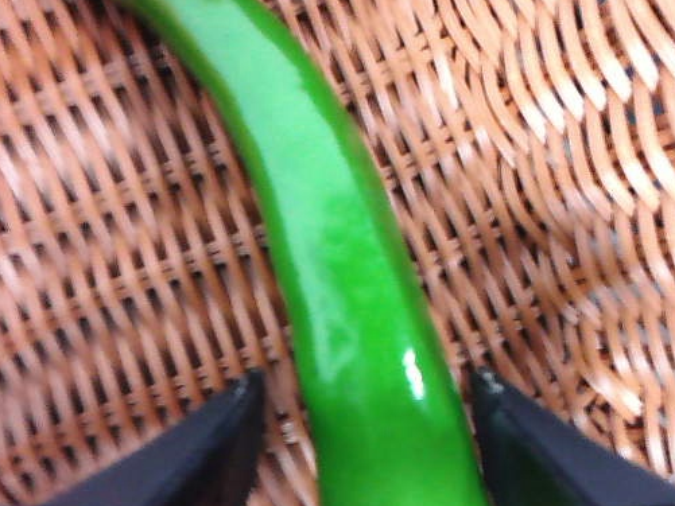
Query: depth of the glossy green pepper at (344,346)
Result: approx. 10.9 cm
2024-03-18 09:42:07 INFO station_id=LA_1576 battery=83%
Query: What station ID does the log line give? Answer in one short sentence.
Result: The station ID is LA_1576.
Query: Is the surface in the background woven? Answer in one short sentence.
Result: Yes, the background surface is woven.
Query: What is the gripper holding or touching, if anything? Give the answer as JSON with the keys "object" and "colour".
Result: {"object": "pepper", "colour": "green"}
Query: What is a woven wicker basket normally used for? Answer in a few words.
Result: Holding or carrying things
